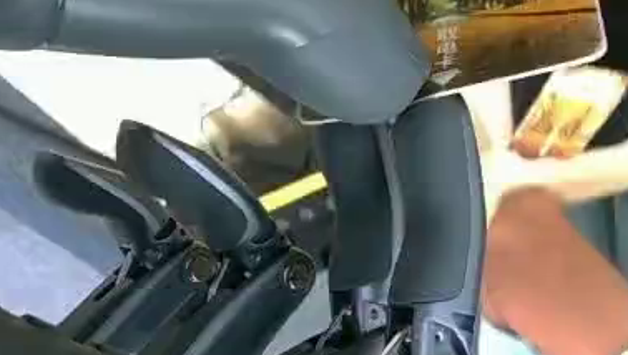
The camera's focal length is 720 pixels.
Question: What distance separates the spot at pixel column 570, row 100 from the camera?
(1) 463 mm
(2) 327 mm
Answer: 1

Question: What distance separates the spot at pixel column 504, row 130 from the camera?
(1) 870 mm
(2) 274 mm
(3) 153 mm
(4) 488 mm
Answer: 4

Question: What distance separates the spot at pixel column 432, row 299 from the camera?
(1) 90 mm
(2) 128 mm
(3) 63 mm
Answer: 2

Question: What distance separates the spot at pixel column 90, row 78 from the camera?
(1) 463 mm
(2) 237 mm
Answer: 1

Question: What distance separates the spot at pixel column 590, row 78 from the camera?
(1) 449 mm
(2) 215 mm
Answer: 1

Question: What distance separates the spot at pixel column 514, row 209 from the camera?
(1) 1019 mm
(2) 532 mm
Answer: 2

